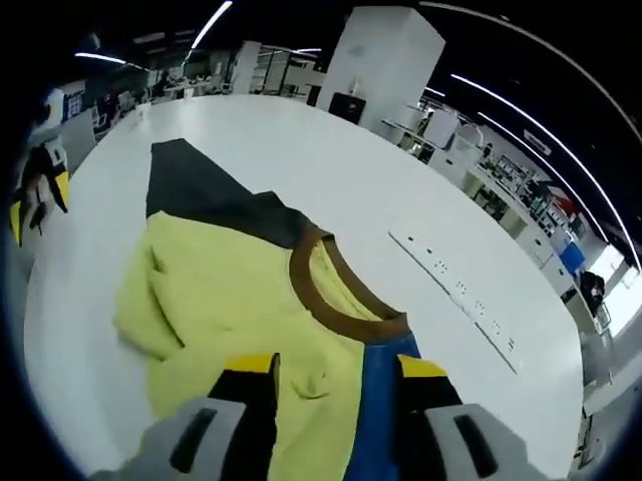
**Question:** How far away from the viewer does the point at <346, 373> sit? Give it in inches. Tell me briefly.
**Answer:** Depth: 6 inches.

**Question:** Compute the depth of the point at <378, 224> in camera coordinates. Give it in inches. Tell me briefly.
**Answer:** 12 inches from the camera.

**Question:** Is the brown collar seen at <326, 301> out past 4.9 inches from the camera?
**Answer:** Yes

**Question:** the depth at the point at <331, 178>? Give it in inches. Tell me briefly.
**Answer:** About 14 inches.

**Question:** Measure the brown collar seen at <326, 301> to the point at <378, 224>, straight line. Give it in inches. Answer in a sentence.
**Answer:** That's roughly 7 inches.

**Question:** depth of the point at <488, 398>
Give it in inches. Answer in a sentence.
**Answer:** The point at <488, 398> sits about 6 inches away.

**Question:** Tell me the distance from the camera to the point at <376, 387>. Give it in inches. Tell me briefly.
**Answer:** Looks like 5 inches.

